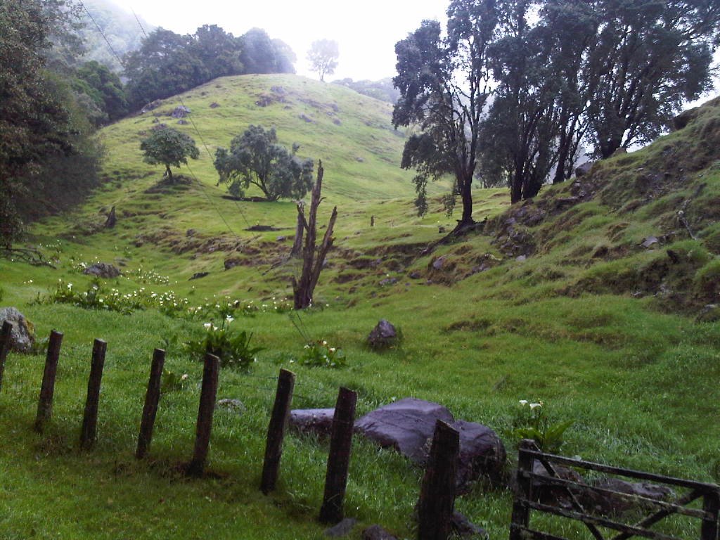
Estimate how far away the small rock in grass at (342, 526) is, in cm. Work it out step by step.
Edge pixels: (326, 536), (355, 519)
Real span ≈ 36.9 cm
Span in pixels = √((355 − 326)² + (536 − 519)²) = 34 px
Focal length ≈ 520 px
Depth = focal length × real span / span in pixels = 520 × 36.9 / 34 = 564.4 cm
